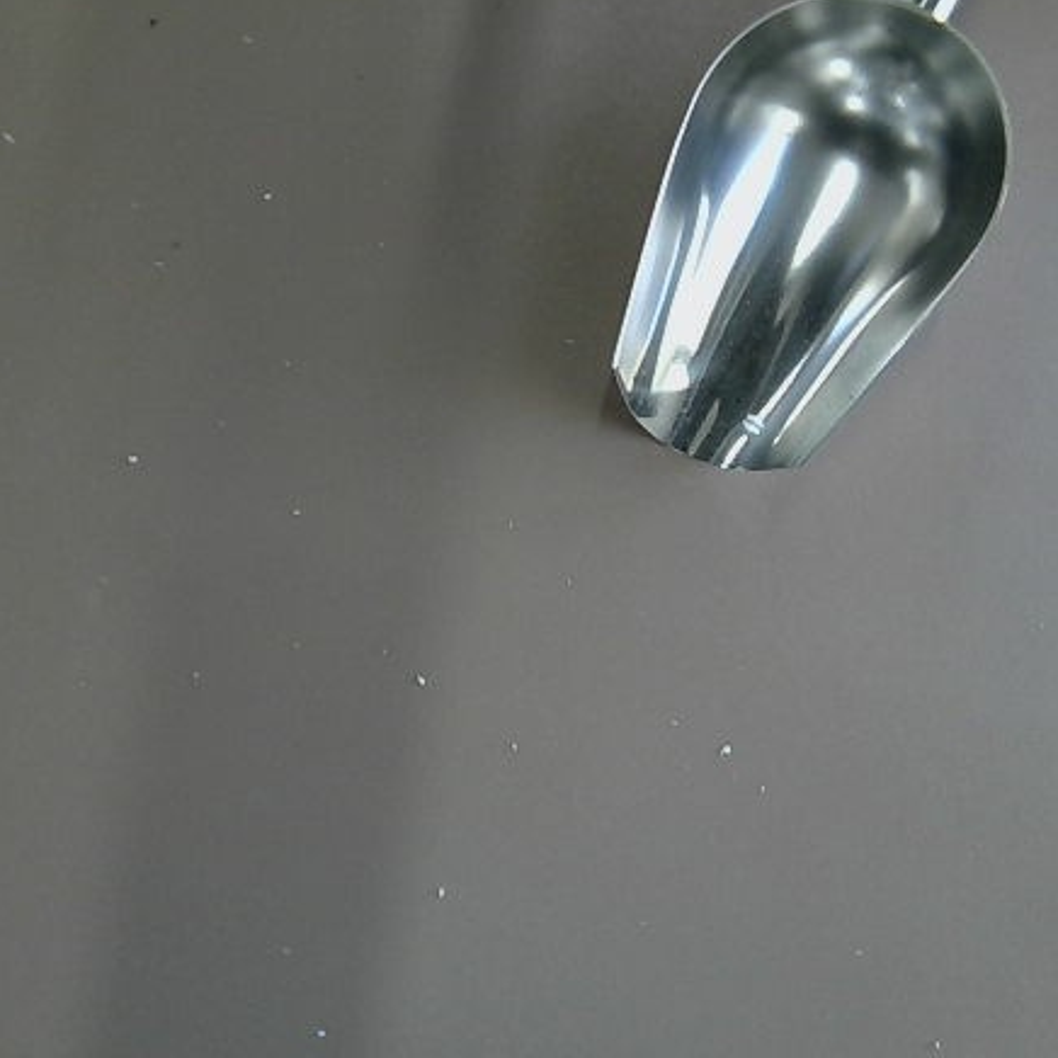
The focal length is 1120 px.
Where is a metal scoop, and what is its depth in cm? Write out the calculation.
Position in the image: (835, 171)
Endpoints: (690, 112), (986, 227)
Apparent span = √((986 − 690)² + (227 − 112)²) = 318 px
True span ≈ 9.7 cm
Distance = focal length × true span / apparent span = 1120 × 9.7 / 318 = 34.2 cm
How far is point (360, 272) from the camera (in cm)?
36.8
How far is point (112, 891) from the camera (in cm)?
36.3
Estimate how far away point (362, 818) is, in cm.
36.6
